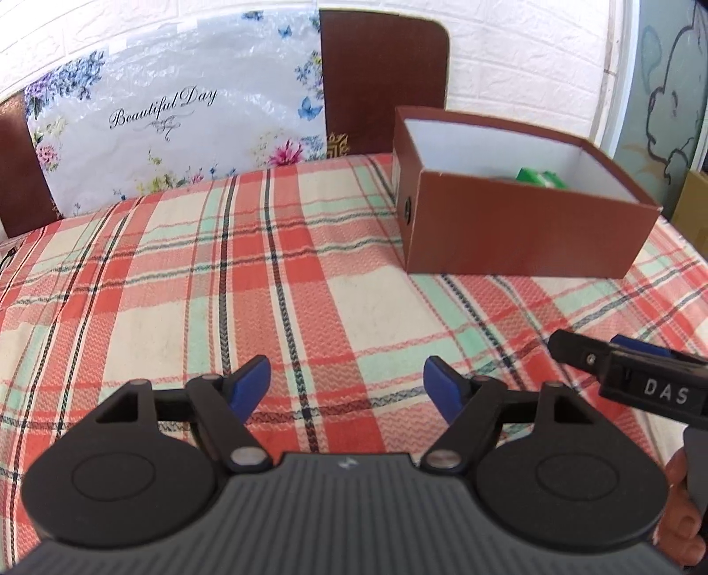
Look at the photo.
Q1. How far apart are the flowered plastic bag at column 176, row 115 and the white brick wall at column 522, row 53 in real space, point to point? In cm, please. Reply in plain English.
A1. About 60.6 cm.

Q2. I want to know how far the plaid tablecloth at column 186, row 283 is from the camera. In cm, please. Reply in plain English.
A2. It's roughly 27.7 cm from the lens.

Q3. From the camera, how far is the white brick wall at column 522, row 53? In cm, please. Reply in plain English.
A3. It's about 43.9 cm away.

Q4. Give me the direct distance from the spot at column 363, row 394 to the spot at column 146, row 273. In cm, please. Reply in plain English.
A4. 23.9 cm

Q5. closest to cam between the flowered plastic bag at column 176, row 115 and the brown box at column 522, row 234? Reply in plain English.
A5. The brown box is closer.

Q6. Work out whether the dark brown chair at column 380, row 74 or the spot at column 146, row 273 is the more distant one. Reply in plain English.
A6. The dark brown chair at column 380, row 74, it's more distant.

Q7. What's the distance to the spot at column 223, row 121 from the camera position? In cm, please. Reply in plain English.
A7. The camera is 40.4 cm from the spot at column 223, row 121.

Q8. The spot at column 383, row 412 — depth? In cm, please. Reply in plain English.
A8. The camera is 19.5 cm from the spot at column 383, row 412.

